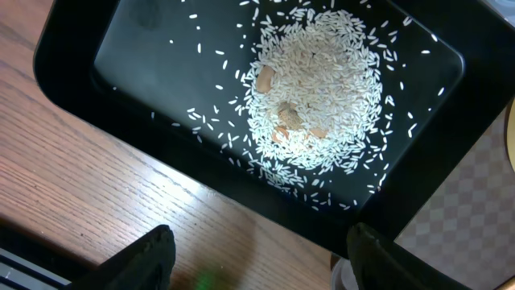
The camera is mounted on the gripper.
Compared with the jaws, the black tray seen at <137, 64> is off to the left.
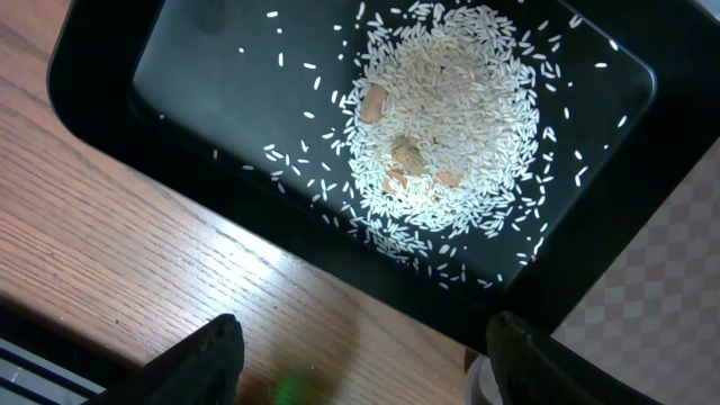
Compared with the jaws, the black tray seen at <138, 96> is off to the left.
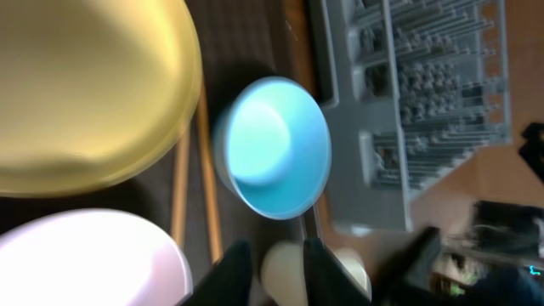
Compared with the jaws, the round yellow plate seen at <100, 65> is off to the left.
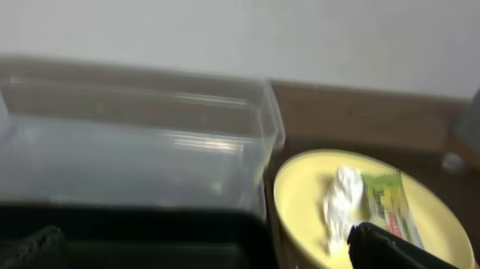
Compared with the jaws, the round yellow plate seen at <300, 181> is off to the right.
